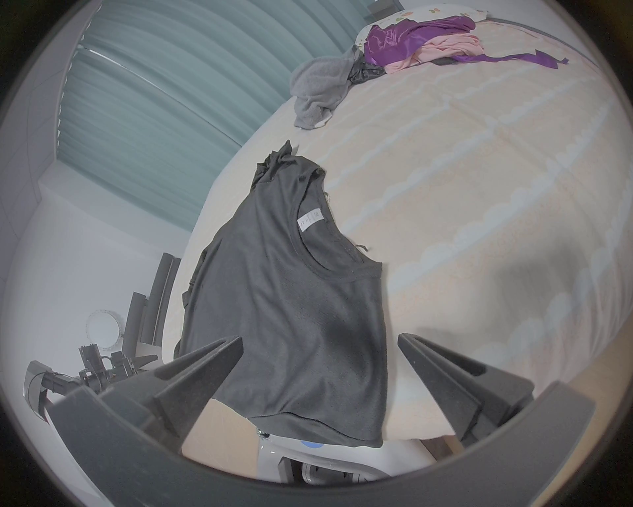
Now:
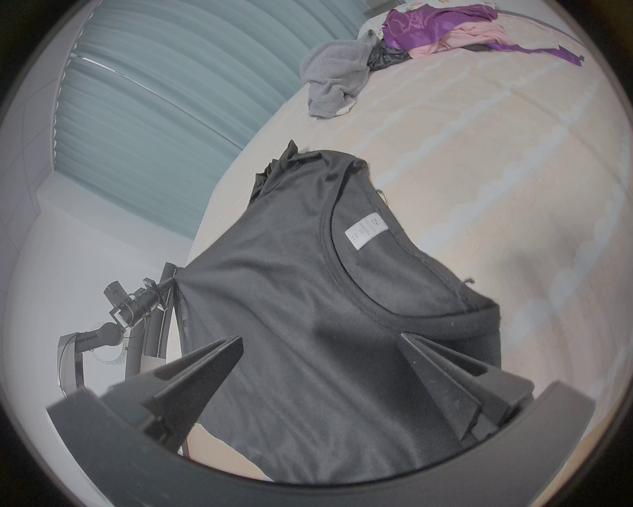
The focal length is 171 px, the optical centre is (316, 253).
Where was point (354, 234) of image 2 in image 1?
[302, 221]
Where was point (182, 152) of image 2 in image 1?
[184, 146]
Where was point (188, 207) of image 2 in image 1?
[187, 199]
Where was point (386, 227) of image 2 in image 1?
[322, 217]
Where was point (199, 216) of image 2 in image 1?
[197, 208]
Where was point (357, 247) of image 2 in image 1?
[302, 229]
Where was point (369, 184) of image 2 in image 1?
[320, 187]
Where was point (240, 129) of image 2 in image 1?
[240, 127]
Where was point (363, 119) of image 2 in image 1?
[331, 133]
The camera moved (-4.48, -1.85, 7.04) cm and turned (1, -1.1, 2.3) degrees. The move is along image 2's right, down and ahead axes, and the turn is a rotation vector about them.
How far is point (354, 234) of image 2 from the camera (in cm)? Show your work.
Match in image 1: (302, 221)
Lens distortion: small
Without the rotation = (302, 221) rotated by (-1, 1.1, -2.3) degrees = (304, 225)
Disparity in x = 304 - 354 = -50 px
Pixels from centre = 304 - 316 = -12 px
Depth = (focal length × move right - pixels from centre × move ahead) / disparity = (171 × (-4.48) - (-12) × 7.04) / (-50) = (-766.08 - (-84.48)) / (-50) = -681.6 / (-50) = 13.6 cm
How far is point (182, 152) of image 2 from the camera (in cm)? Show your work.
Match in image 1: (184, 146)
Lens distortion: too large to triangulate
Estimated depth ≈ 120.4 cm
